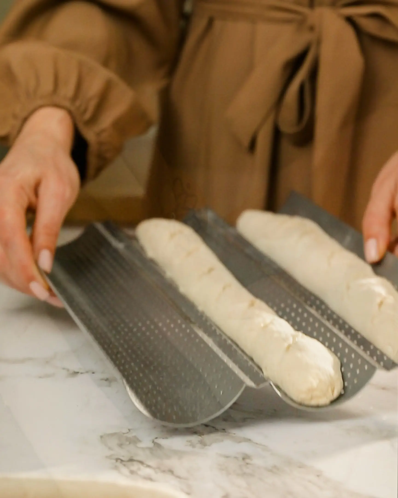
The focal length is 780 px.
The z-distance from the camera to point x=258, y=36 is 84.2 cm.
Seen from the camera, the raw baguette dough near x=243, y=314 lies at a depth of 66.5 cm.
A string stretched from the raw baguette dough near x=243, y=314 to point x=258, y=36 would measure 33.5 cm.
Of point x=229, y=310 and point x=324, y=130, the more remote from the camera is point x=324, y=130.
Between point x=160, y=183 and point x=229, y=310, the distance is 33.3 cm.
